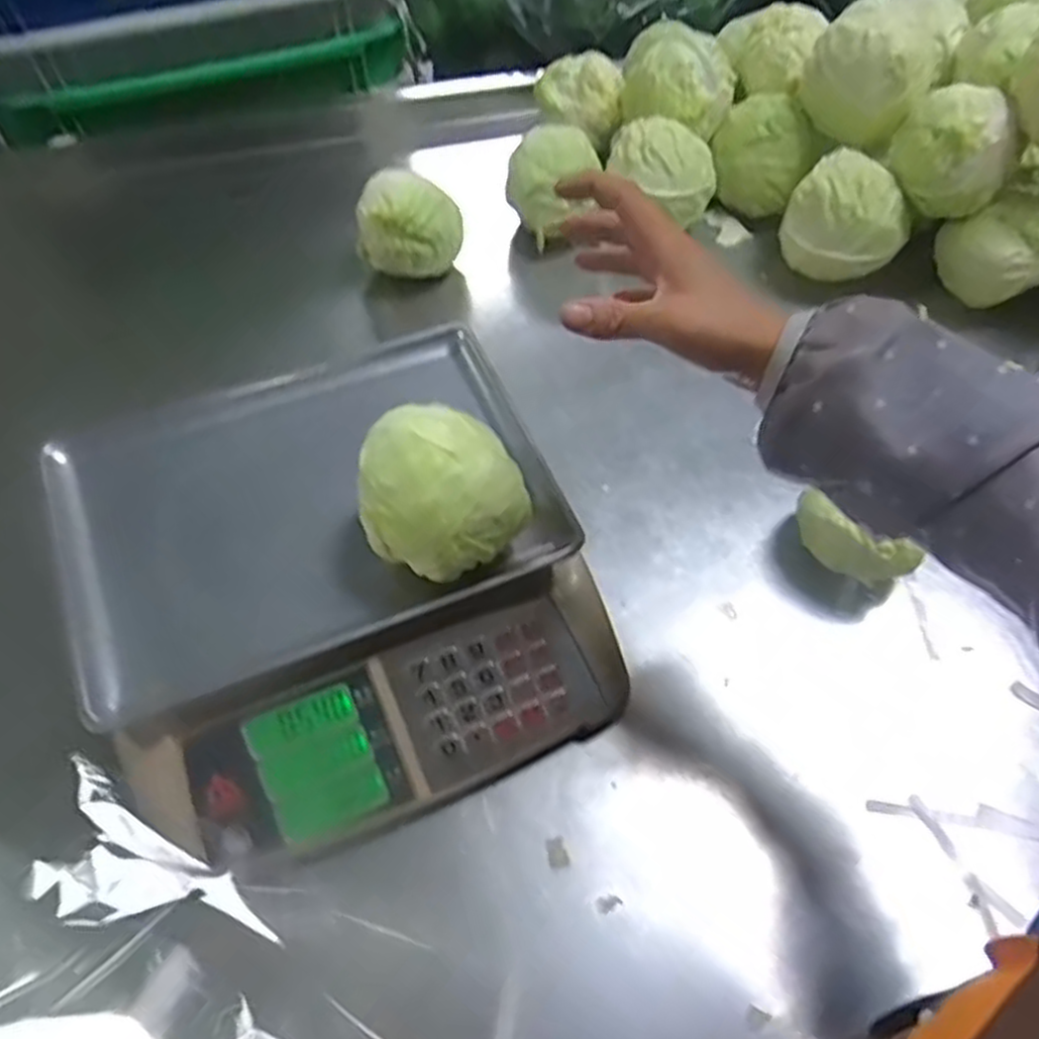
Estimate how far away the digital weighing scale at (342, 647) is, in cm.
57.6
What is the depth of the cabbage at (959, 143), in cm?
78.0
